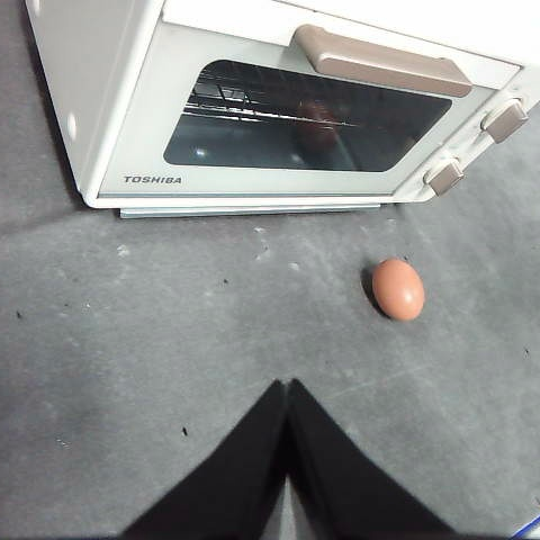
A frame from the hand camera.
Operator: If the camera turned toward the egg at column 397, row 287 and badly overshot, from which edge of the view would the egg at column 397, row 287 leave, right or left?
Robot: left
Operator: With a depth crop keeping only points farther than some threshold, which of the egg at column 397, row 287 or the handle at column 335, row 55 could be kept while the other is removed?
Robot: the egg
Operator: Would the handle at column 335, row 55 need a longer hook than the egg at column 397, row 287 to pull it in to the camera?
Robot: no
